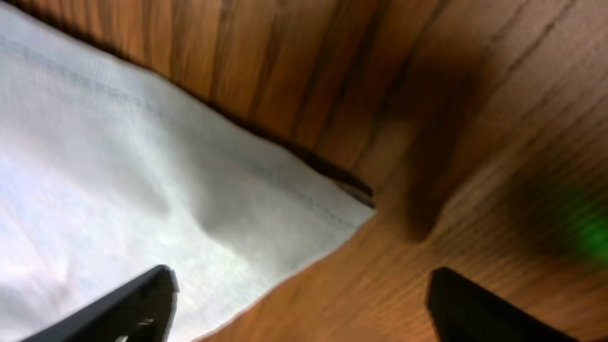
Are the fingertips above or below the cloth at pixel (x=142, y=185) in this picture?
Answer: Below.
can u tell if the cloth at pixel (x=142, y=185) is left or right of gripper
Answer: Left.
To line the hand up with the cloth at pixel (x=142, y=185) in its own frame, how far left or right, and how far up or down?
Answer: 5.6 cm left, then 2.1 cm up.
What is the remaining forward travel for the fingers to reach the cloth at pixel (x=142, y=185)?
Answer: 2.4 cm.
